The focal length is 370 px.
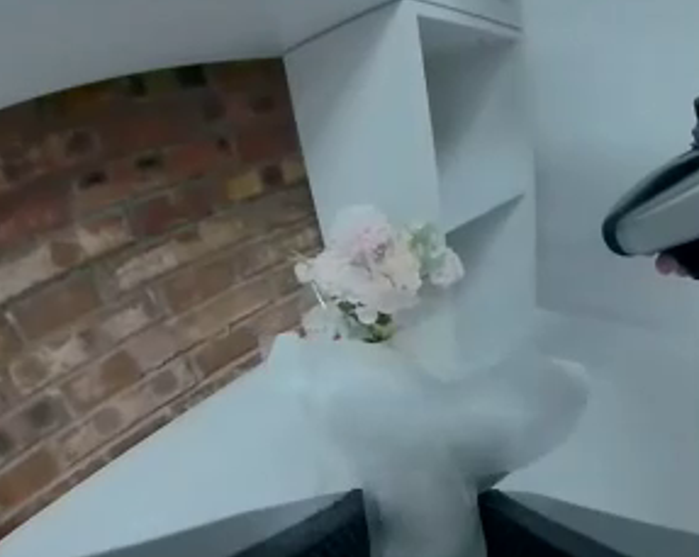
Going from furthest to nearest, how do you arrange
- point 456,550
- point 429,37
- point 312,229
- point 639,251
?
point 312,229 > point 429,37 > point 639,251 > point 456,550

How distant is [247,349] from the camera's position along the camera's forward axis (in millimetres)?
620

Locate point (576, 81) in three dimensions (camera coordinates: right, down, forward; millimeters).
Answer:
(506, -480, 713)

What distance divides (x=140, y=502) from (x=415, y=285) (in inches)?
17.76

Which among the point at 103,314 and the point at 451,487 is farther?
the point at 103,314

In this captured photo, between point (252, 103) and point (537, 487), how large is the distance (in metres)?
0.67

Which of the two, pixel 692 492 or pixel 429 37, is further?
pixel 429 37

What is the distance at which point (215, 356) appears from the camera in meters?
0.58

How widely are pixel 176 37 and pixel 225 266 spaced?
13.05 inches

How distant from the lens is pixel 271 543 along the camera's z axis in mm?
69

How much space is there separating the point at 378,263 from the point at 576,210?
2.446 feet

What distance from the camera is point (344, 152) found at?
47.5cm

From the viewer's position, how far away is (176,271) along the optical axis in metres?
0.53

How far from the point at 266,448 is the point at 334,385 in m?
0.44

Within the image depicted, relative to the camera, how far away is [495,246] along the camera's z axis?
660 millimetres

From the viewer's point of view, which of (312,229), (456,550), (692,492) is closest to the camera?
(456,550)

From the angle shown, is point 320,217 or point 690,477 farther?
point 320,217

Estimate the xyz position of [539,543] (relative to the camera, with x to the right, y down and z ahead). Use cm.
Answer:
(3.9, 5.7, 6.0)

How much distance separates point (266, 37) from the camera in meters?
0.40

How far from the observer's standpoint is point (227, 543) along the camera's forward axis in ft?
0.23

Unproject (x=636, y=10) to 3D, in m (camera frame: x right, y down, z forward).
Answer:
(0.579, -0.605, 0.555)

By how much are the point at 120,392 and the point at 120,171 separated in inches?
11.82

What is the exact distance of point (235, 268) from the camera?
0.59m
